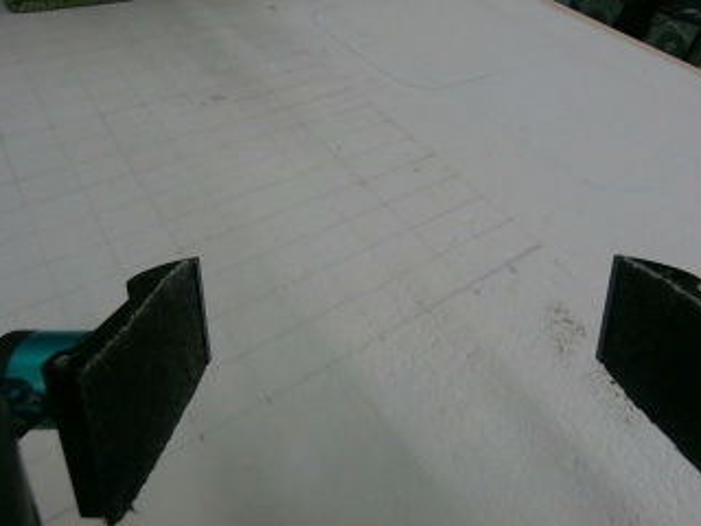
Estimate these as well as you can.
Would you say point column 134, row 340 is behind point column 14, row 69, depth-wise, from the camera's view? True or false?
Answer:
false
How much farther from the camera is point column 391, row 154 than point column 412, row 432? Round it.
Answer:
about 10cm
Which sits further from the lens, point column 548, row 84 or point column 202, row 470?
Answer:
point column 548, row 84
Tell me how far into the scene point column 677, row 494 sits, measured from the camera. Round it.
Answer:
about 15cm
